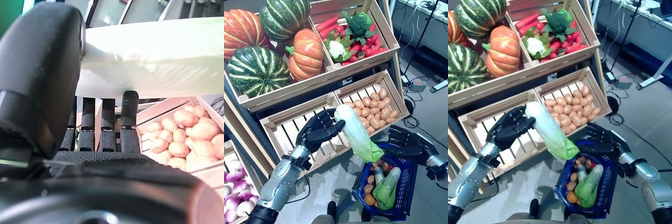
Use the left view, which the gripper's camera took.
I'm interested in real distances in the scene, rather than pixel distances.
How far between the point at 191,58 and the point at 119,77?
59 millimetres

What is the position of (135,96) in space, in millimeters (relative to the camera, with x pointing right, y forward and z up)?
(22, 140, 15)

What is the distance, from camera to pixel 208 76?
0.453 feet

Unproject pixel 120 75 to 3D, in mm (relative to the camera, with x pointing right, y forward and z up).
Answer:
(7, 127, 32)

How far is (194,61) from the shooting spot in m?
0.126

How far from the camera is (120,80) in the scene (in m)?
0.132

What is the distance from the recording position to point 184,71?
0.432ft

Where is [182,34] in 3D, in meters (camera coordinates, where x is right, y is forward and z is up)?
(0.058, 0.128, 0.065)

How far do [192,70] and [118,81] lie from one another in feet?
0.206

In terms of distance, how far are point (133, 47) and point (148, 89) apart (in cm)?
4.3

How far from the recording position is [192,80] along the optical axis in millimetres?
139

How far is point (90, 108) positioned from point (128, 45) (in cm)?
7.2

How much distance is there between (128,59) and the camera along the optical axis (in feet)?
0.387

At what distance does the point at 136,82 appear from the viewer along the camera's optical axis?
0.445 feet

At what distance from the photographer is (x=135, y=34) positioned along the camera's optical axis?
0.128 metres

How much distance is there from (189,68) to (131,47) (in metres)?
0.052

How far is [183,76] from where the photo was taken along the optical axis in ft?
0.444

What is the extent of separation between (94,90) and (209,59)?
0.099 meters
